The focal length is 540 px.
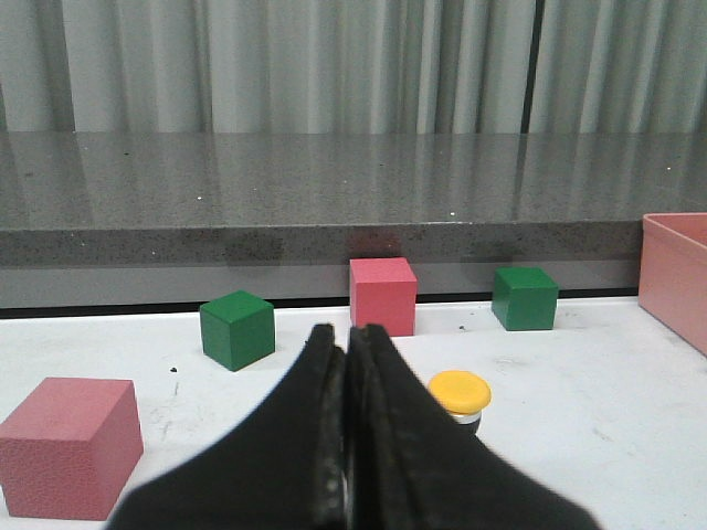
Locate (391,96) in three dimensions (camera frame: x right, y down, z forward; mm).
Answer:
(79, -305, 1150)

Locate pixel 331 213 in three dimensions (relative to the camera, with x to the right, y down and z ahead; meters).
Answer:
(-0.025, -0.030, 0.601)

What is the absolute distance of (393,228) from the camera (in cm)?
56.9

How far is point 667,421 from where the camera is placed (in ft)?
1.385

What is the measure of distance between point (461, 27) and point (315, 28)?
30.5 centimetres

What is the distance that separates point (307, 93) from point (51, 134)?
1.674 feet

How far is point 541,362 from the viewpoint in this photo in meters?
0.498

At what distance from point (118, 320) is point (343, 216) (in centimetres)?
25.5

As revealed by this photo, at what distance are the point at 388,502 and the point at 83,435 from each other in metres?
0.303

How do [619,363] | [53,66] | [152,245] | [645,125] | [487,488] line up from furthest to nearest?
[645,125] > [53,66] > [152,245] > [619,363] > [487,488]

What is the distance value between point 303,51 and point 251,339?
0.767 meters

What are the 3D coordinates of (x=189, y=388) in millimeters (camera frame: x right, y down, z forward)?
(-137, 123, 453)

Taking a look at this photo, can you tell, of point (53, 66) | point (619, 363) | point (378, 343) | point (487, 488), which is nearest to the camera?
point (487, 488)

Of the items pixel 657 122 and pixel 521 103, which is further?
pixel 657 122

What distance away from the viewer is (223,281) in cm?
58.0

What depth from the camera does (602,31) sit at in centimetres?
113.4

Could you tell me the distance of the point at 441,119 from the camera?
1204mm

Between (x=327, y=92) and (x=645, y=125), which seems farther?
(x=645, y=125)

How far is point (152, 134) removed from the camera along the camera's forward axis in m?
1.094

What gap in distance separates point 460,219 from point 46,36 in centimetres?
93.7

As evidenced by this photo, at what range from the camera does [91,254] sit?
55.2 centimetres

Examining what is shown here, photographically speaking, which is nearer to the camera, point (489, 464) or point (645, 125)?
point (489, 464)

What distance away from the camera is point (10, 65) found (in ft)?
3.449
